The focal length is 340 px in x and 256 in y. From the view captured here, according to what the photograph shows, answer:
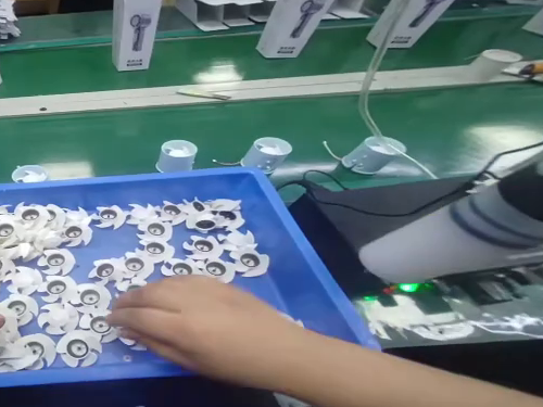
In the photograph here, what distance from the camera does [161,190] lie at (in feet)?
1.585

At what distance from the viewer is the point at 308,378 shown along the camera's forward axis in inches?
8.98

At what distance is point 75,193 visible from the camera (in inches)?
16.50

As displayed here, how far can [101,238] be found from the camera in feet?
1.347

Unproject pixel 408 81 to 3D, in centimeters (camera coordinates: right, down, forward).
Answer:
(24.1, -32.9, 99.2)

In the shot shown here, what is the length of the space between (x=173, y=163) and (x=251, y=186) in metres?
0.136

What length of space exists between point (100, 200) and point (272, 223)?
214 millimetres

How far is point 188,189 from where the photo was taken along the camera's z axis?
497 mm

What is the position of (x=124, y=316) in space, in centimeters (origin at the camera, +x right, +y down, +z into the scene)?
(-9.0, 10.7, 22.9)

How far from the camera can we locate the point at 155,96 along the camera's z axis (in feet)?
2.363

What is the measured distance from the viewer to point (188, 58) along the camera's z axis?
1267 millimetres

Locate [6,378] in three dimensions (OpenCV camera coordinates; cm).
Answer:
(-20.7, 21.0, 22.9)

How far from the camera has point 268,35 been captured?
0.925 m

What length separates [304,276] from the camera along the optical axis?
0.424 m
